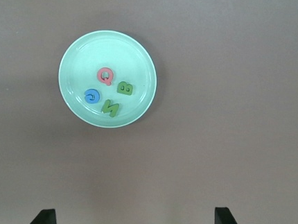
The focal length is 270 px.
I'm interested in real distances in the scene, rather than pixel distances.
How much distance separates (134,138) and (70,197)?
22.3 centimetres

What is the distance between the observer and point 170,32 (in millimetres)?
536

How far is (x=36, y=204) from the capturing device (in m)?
0.66

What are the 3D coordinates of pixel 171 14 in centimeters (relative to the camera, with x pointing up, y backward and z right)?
(19.1, -52.5, 4.4)

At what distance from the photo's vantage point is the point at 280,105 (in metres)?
0.57

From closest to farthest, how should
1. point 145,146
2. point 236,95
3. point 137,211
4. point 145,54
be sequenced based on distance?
point 145,54, point 236,95, point 145,146, point 137,211

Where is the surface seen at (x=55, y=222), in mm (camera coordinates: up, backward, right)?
(-61, -148, -52)

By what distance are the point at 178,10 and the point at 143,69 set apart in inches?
5.25

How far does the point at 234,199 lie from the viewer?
2.107 ft

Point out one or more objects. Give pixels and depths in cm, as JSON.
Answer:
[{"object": "mint plate", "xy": [109, 91], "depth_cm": 57.1}]

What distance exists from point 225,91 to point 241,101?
4.3cm

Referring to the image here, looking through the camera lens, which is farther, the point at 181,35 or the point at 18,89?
the point at 18,89

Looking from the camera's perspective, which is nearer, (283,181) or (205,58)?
(205,58)

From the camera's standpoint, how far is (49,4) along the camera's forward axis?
527 mm

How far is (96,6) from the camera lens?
526 mm

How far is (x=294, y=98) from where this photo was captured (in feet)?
1.86

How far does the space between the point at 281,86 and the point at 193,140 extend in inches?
8.63

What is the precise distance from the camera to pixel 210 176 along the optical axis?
2.052 feet
